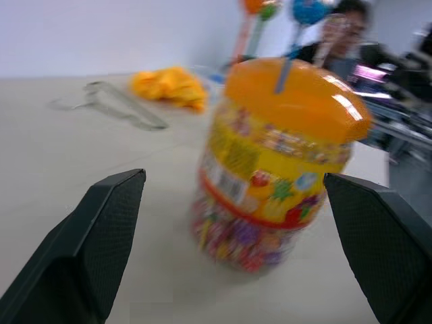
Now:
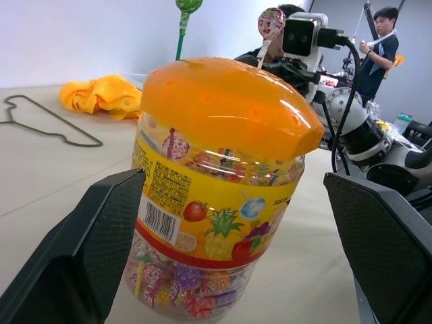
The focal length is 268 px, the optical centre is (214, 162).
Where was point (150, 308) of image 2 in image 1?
[210, 259]
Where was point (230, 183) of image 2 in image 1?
[290, 159]
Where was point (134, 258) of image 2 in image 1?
[202, 217]
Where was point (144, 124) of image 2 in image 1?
[225, 109]
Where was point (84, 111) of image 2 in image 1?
[151, 97]
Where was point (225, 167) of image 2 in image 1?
[287, 146]
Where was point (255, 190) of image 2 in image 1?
[309, 167]
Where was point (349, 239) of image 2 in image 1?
on the gripper
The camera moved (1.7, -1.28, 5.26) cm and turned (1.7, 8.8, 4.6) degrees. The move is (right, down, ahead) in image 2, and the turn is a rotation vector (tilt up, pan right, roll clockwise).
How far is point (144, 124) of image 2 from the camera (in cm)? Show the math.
In image 1: (225, 109)
Lens distortion: small
Corrected for the turn = (225, 109) rotated by (-1.7, -8.8, -4.6) degrees = (180, 118)
Disparity in x = 180 - 144 = 36 px
Pixels from centre = 180 - 214 = -34 px
Depth = (focal length · move right - pixels from centre · move ahead) / disparity = (268 · 1.7 - (-34) · 5.26) / 36 = (455.6 - (-178.84)) / 36 = 634.44 / 36 = 17.6 cm
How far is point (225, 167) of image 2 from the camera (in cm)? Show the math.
In image 1: (287, 146)
Lens distortion: small
Corrected for the turn = (287, 146) rotated by (-1.7, -8.8, -4.6) degrees = (243, 150)
Disparity in x = 243 - 225 = 18 px
Pixels from centre = 243 - 214 = 29 px
Depth = (focal length · move right - pixels from centre · move ahead) / disparity = (268 · 1.7 - 29 · 5.26) / 18 = (455.6 - 152.54) / 18 = 303.06 / 18 = 16.8 cm
